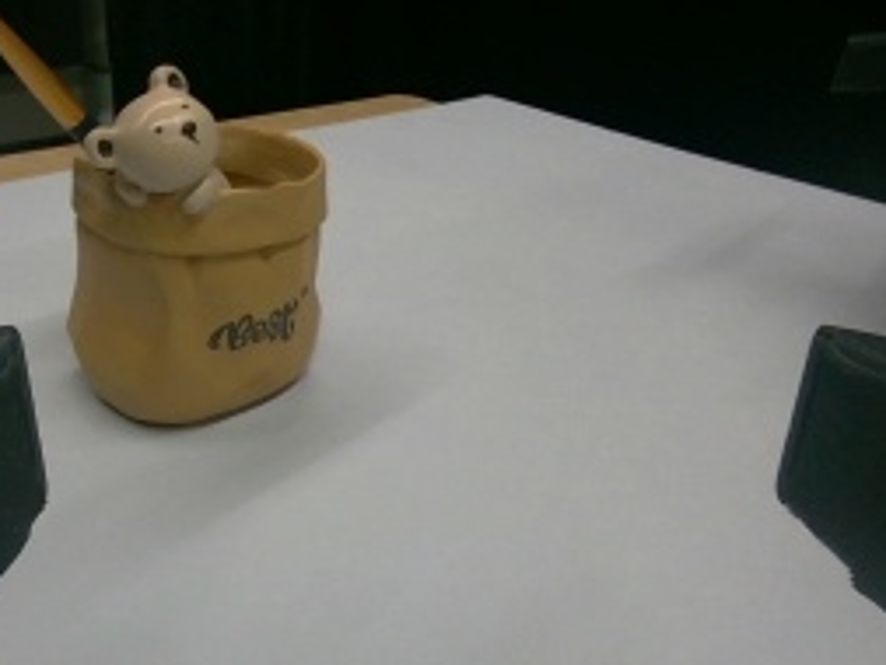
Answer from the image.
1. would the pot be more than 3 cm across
Yes
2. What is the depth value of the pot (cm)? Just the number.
22.1
